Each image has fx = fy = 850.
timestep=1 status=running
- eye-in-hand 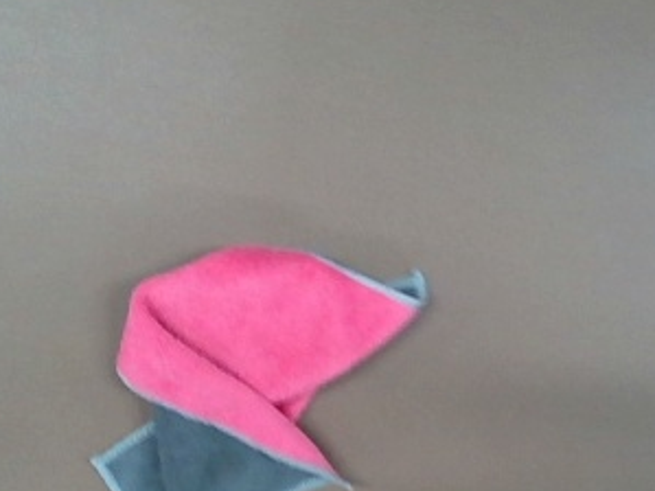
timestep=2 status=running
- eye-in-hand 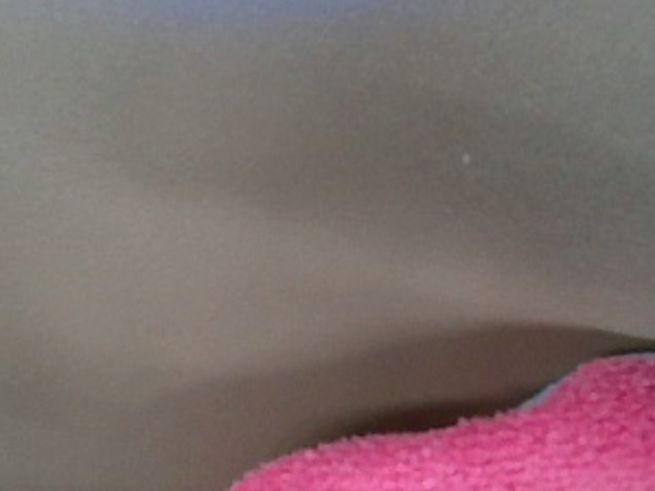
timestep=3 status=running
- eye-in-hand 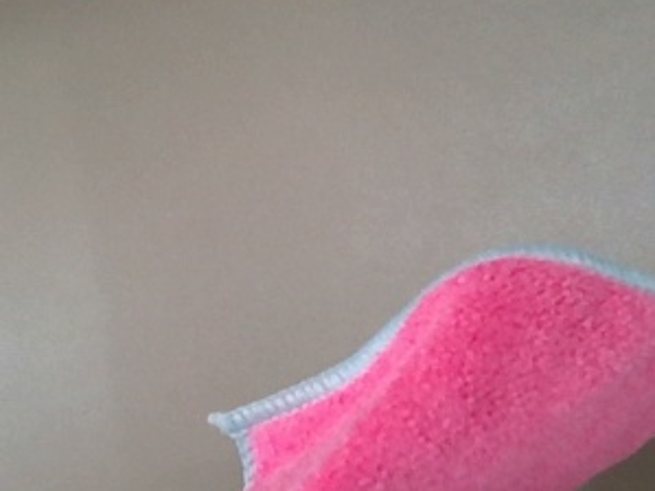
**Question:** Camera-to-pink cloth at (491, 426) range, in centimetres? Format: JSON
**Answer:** {"estimate_cm": 17.0}

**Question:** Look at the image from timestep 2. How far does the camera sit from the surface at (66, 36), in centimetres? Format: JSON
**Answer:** {"estimate_cm": 13.1}

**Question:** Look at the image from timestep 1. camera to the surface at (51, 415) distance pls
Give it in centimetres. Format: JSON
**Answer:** {"estimate_cm": 52.1}

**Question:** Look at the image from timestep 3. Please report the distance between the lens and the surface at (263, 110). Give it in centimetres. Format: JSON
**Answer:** {"estimate_cm": 50.6}

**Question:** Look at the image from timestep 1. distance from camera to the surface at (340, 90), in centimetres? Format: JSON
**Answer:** {"estimate_cm": 51.0}

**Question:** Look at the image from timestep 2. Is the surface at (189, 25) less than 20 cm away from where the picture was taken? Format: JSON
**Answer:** {"estimate": true}

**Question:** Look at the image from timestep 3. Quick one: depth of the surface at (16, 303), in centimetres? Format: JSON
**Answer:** {"estimate_cm": 59.3}

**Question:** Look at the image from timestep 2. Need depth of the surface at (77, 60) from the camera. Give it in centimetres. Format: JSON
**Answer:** {"estimate_cm": 13.2}

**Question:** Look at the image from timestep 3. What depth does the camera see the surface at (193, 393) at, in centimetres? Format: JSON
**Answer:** {"estimate_cm": 51.7}

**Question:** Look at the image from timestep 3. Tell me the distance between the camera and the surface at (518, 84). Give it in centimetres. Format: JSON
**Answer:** {"estimate_cm": 43.6}

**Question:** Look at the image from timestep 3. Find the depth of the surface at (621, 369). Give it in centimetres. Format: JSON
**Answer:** {"estimate_cm": 17.7}

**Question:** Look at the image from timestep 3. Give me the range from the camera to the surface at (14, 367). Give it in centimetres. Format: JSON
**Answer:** {"estimate_cm": 59.2}

